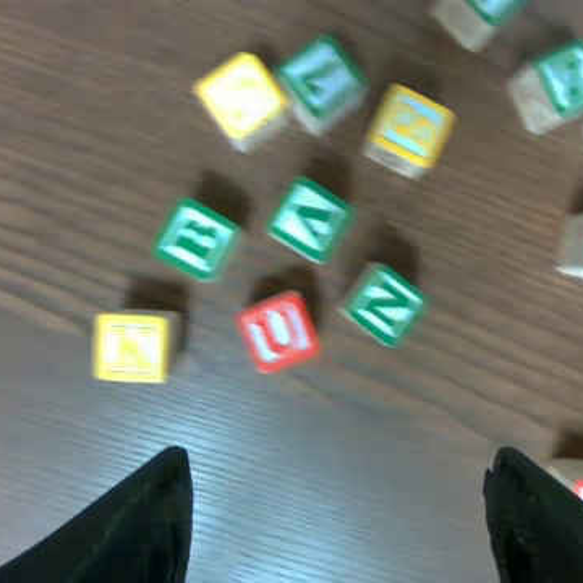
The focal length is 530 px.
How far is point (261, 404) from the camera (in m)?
0.274
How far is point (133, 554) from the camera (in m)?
0.073
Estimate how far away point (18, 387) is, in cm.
26.4
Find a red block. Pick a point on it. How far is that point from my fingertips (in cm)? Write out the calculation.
Where the fingertips would meet: pixel (330, 478), depth ~ 9.5 cm
Red block: pixel (276, 326), depth ~ 24.2 cm
Ahead = object depth - fingertip depth = 24.2 - 9.5 = 14.7 cm
Right of the fingertips ~ -2.7 cm
Down from the fingertips ~ -1.8 cm
Straight-line distance = sqrt(ahead**2 + right**2 + down**2) = sqrt(14.7**2 + (-2.7)**2 + (-1.8)**2) = 15.1 cm
